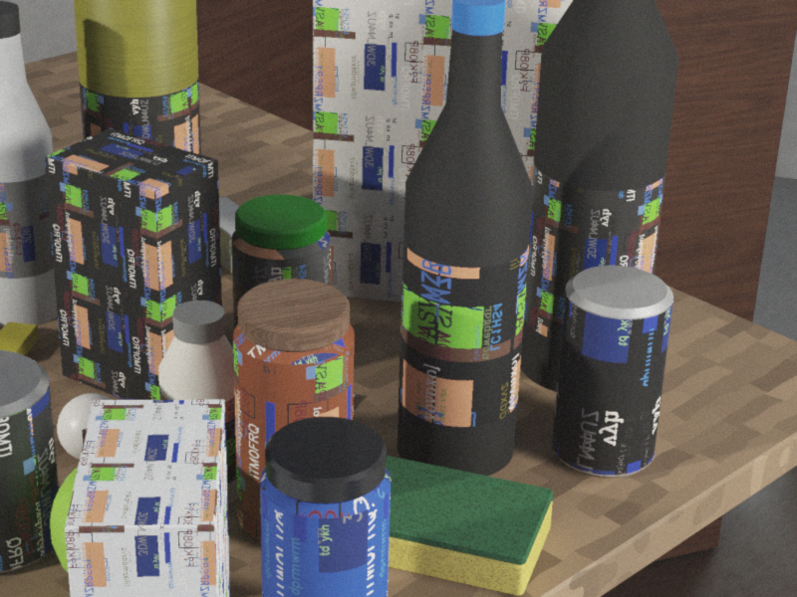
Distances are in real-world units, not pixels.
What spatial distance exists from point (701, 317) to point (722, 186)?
797mm

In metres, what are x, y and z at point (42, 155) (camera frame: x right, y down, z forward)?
(-0.249, -0.100, 1.112)

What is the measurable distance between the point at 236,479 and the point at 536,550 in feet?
0.620

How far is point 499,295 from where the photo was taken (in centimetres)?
94.5

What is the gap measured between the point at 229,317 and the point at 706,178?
3.060 feet

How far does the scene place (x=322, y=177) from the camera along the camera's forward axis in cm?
116.9

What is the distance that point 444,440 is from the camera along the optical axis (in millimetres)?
988

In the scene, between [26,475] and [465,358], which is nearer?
[26,475]

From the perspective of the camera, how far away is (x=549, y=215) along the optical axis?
1048 millimetres

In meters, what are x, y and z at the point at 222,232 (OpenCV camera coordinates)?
(-0.137, -0.052, 1.238)

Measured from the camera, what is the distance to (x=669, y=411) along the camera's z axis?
1.081 m

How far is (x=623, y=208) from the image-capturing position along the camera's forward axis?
1029 millimetres

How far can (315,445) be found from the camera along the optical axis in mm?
794

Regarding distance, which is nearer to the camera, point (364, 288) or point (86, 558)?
point (86, 558)

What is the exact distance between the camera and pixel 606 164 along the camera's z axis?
1.013 m

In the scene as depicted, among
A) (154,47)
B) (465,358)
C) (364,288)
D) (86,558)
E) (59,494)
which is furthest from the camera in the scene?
(364,288)

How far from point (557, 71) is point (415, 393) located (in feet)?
0.729

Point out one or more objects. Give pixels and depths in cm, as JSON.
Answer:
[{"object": "sponge", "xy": [465, 525], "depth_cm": 91.1}, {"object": "block", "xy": [18, 337], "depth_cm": 112.1}]
